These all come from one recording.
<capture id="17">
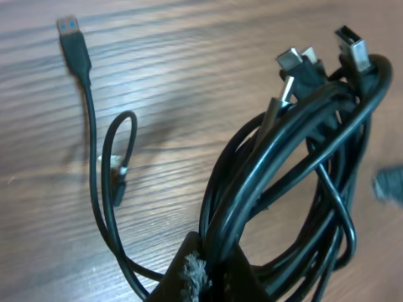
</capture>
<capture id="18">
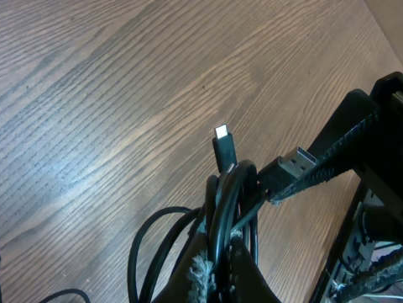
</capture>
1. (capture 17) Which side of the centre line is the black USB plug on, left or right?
left
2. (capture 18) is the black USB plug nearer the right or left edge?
right
